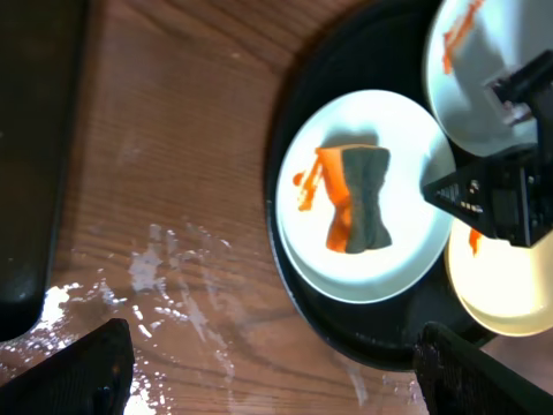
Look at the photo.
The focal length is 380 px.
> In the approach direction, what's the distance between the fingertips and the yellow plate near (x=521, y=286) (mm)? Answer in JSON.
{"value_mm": 260}
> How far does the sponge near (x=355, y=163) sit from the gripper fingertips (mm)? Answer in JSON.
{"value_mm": 225}
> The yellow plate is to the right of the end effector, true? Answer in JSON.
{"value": true}
